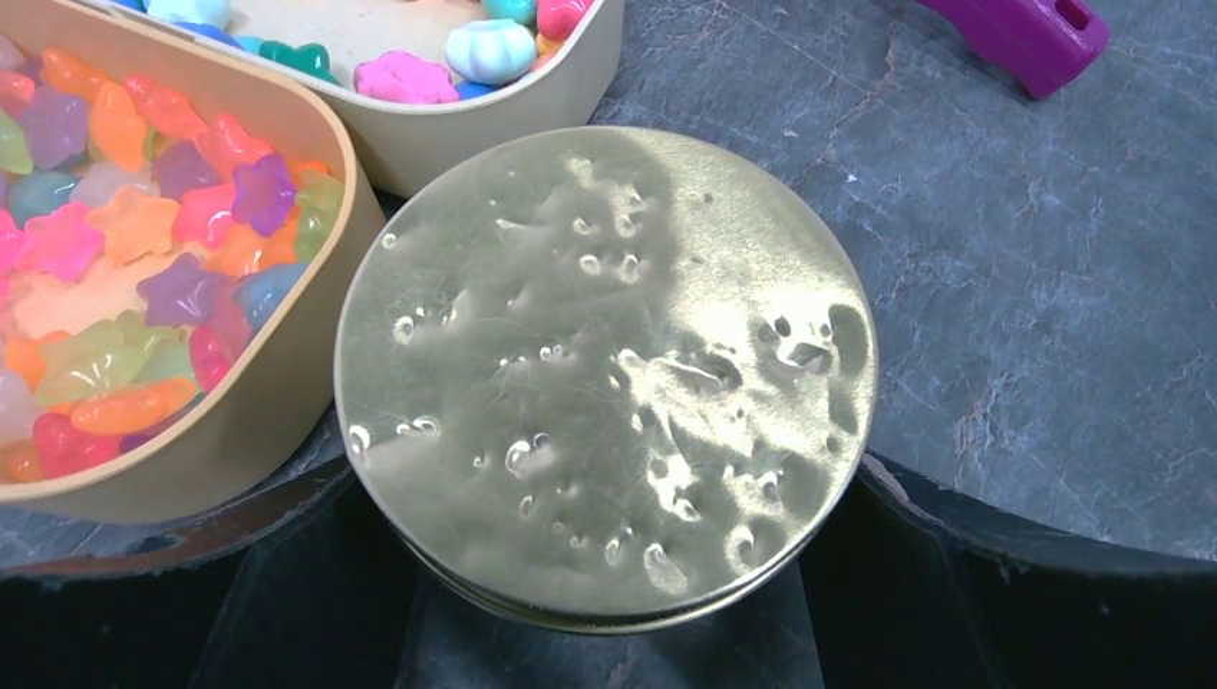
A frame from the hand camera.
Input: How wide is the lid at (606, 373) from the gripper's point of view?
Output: 7.8 cm
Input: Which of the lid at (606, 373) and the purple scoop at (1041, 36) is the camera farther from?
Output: the purple scoop
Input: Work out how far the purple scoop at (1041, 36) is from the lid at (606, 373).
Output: 19.4 cm
